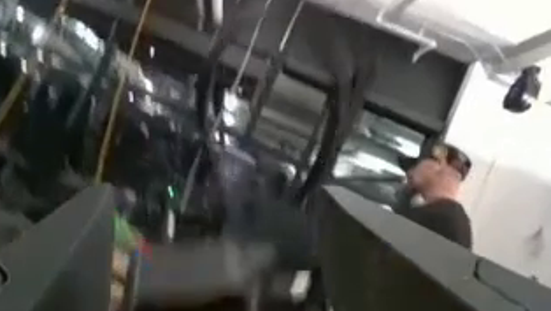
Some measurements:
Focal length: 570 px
Work out whether the spot at pixel (472, 289) or the spot at pixel (37, 160) is the more distant one. Format: JSON

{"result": "spot at pixel (37, 160)"}

In this image, which is closer: the spot at pixel (402, 72) or the spot at pixel (539, 267)? Format: JSON

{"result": "spot at pixel (539, 267)"}

How much distance separates the camera from the spot at pixel (481, 46)? Use meters. Format: JSON

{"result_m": 4.46}

Find the distance between the spot at pixel (55, 76) and the camera. Use meters. Format: JSON

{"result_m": 4.48}

Along the viewing direction, how far away is the spot at pixel (69, 143)? Use meters. Format: JSON

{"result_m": 4.45}

